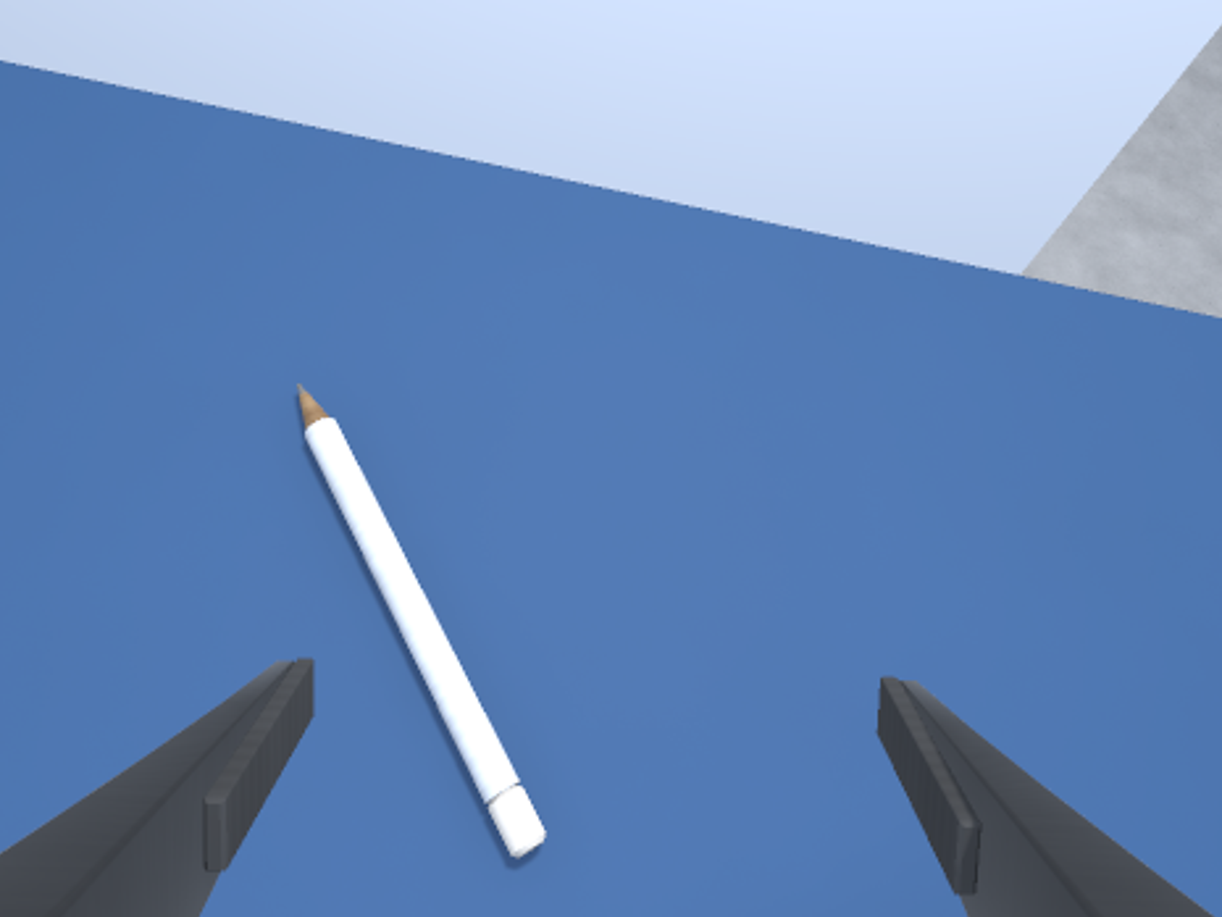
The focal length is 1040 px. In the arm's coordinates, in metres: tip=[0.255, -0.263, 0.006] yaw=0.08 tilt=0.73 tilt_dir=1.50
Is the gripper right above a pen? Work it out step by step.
Pen: pixel (424, 634)
Spot straight below the gripper: (543, 793)
Gap right in the picture ≈ -0.027 m
Gap up in the picture ≈ 0.027 m
Picture right, in the arm's axes = (cos(yaw), sin(yaw)) = (cos(0.08), sin(0.08)) = (0.997, 0.080)
Picture up, in the arm's axes = (-sin(yaw), cos(yaw)) = (-0.080, 0.997)
Move = gap right × picture right + gap up × picture up = -0.027 × (0.997, 0.080) + 0.027 × (-0.080, 0.997) = (-0.029, 0.025) m
Target = tip + move = (0.255, -0.263) + (-0.029, 0.025) = (0.226, -0.238) m
Length of the move = √((-0.029)² + 0.025²) = 0.038 m
Lined up (within 0.02 m)? 0.038 ≥ 0.02, so no
